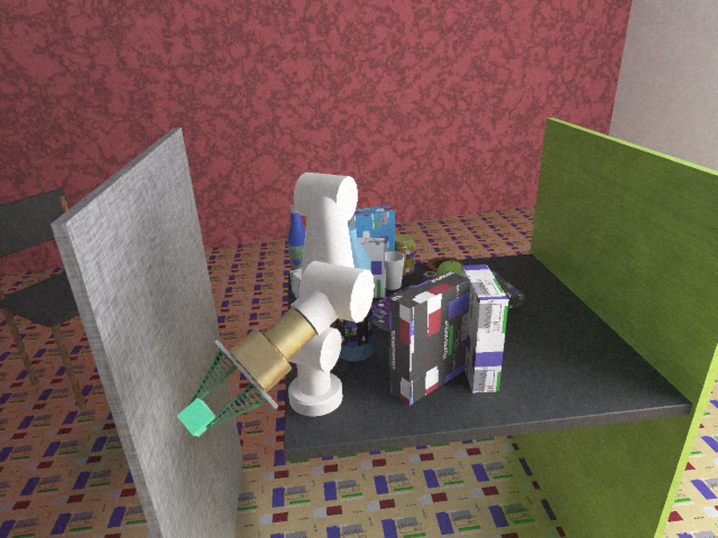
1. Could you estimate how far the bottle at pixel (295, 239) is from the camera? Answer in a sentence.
The depth is 1.47 m.
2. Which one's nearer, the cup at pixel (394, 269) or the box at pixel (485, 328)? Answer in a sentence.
The box is closer.
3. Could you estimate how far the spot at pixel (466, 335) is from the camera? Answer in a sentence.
I'd estimate 1.06 m.
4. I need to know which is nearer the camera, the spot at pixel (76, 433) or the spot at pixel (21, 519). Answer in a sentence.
That would be the spot at pixel (21, 519).
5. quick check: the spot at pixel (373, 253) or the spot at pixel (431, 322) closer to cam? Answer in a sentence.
The spot at pixel (431, 322) is the nearer one.
